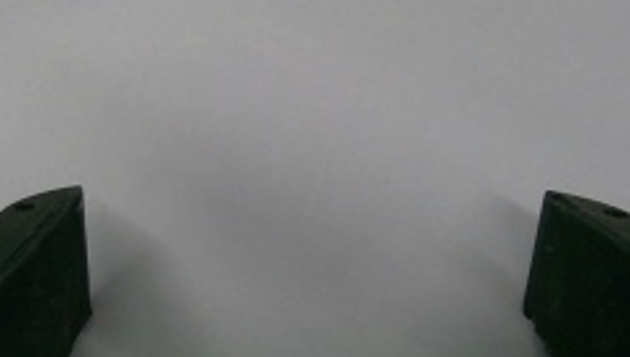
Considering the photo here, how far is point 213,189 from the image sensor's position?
111mm

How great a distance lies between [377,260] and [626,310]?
4.4cm

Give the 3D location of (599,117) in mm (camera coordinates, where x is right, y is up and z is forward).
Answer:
(59, 13, 128)

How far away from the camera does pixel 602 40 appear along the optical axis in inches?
5.45

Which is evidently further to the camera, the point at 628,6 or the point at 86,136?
the point at 628,6

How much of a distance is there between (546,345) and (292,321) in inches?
1.65

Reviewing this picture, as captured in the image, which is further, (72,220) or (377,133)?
(377,133)

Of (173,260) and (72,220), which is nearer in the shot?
(72,220)

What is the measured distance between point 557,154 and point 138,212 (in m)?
0.08

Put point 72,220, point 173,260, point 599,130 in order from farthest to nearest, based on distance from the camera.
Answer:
1. point 599,130
2. point 173,260
3. point 72,220

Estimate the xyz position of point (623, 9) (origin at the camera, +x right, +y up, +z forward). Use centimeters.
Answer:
(7.2, 4.0, 14.4)

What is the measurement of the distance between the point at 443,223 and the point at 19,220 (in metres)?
0.07

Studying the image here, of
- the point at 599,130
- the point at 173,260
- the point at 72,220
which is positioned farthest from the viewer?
the point at 599,130

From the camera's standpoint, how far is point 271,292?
0.10 meters

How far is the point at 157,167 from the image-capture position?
4.42 inches

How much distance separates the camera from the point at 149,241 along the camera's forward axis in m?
0.10

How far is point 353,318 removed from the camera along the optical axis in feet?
0.33

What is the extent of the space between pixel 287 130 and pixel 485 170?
0.04 metres

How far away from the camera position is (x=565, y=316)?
0.270 feet

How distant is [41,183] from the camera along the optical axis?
0.355 ft

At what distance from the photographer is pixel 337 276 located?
105mm

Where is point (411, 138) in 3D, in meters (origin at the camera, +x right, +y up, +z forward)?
(0.019, 0.008, 0.121)

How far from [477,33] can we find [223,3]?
0.06 m
